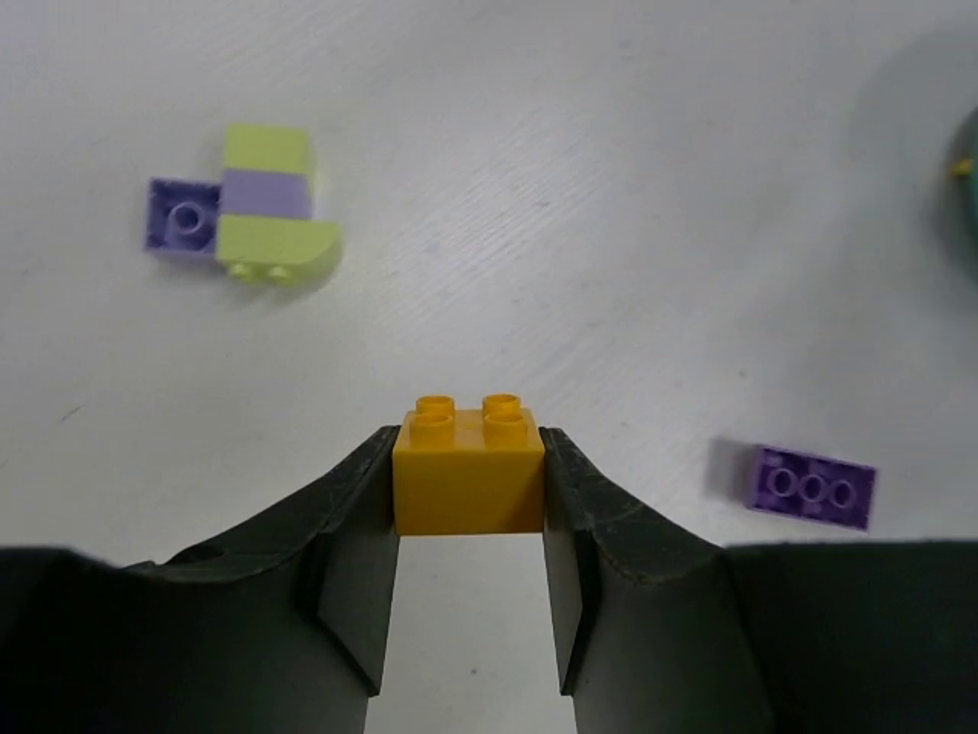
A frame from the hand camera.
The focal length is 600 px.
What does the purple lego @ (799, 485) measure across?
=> It's about 3 centimeters across.
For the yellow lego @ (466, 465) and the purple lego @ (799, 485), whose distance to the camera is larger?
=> The purple lego, it's more distant.
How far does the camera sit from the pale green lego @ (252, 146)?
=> Its depth is about 25 centimeters.
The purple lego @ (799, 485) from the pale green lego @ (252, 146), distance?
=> Close to 29 centimeters.
